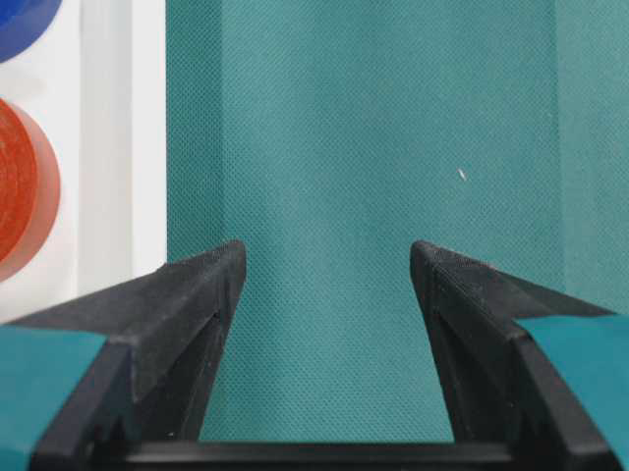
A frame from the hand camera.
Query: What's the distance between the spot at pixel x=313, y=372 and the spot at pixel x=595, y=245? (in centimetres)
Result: 11.1 centimetres
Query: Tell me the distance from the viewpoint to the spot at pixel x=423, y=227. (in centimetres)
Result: 22.5 centimetres
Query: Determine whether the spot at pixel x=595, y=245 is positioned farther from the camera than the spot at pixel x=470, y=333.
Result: yes
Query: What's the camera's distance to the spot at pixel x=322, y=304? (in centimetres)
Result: 22.2 centimetres
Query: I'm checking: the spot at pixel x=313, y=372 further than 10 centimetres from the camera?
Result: yes
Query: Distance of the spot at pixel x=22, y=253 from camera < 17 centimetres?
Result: no
